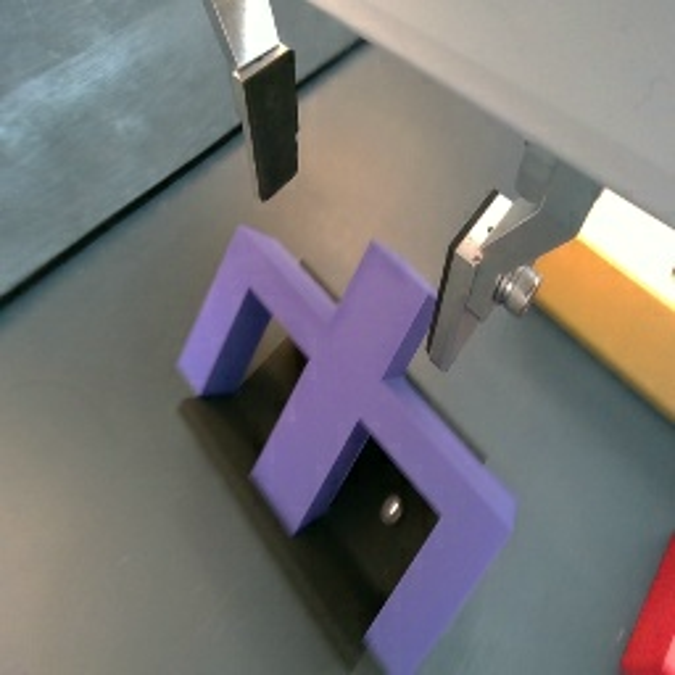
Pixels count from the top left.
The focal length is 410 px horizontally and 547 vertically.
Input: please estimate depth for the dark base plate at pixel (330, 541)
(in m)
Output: Approximately 0.200 m
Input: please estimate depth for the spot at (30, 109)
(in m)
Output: Approximately 0.269 m
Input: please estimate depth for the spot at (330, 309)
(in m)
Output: Approximately 0.195 m
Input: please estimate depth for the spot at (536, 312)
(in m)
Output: Approximately 0.271 m
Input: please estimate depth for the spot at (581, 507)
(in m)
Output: Approximately 0.220 m
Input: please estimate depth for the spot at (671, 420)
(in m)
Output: Approximately 0.240 m
